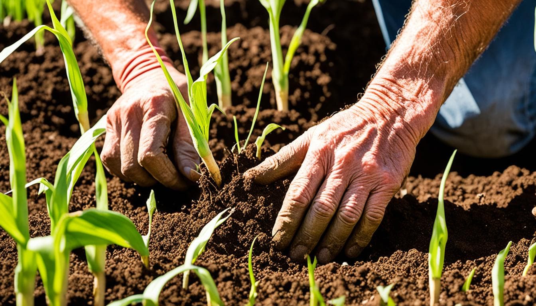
(1) How wide is the plant stem at x=278, y=65 from the gripper's point of view in mm?
Solution: 14mm
(2) The green leaf at x=439, y=230 — how long is it?
A. 45mm B. 69mm C. 106mm
Solution: C. 106mm
(3) i need the depth for the plant stem at x=278, y=65
A. 256mm B. 1036mm C. 515mm
Solution: B. 1036mm
